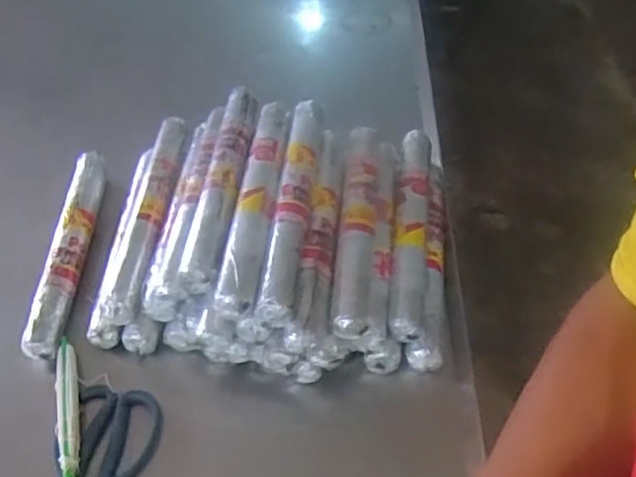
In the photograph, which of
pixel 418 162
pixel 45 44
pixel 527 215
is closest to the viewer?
pixel 418 162

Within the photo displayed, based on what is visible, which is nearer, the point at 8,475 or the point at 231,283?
the point at 231,283

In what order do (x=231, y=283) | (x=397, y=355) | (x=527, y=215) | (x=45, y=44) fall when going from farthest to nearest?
(x=527, y=215)
(x=45, y=44)
(x=397, y=355)
(x=231, y=283)

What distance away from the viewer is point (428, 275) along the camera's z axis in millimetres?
686

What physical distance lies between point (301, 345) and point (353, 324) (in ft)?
0.167

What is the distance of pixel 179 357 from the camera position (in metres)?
0.667

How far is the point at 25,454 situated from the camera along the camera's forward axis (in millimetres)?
676

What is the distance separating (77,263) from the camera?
706 millimetres

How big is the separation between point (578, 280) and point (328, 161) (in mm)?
1501

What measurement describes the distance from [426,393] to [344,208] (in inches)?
8.19

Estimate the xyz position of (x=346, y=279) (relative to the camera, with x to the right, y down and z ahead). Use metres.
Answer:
(0.027, 0.038, 0.611)

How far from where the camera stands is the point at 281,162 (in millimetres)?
684

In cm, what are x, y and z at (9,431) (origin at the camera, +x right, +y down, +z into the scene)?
(-32.7, 20.5, 68.5)

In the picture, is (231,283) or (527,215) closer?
(231,283)

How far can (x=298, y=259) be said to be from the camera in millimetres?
603

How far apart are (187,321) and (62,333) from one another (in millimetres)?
147

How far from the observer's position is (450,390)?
0.676 m

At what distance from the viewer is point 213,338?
0.576m

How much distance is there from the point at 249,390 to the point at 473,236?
134.3 cm

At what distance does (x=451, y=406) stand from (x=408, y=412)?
0.044 meters

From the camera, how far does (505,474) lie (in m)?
0.353

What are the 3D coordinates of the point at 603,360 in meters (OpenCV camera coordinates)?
(0.163, 0.070, 0.377)

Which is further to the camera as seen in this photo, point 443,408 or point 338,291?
point 443,408
